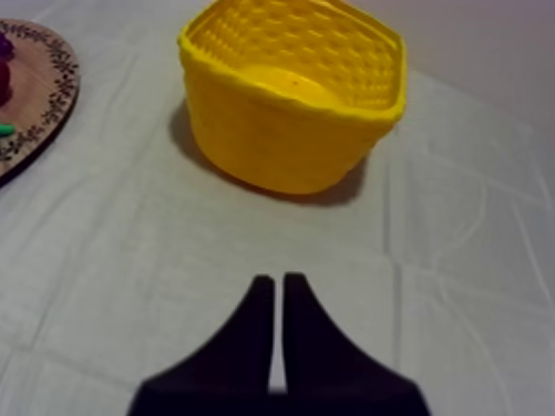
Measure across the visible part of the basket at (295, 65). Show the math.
Actual span ≈ 17.3 cm
Opposite edges: (187, 97), (404, 97)
Span in pixels = 404 - 187 = 217 px
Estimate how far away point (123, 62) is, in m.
0.41
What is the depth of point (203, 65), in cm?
27.6
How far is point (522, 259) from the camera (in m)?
0.41
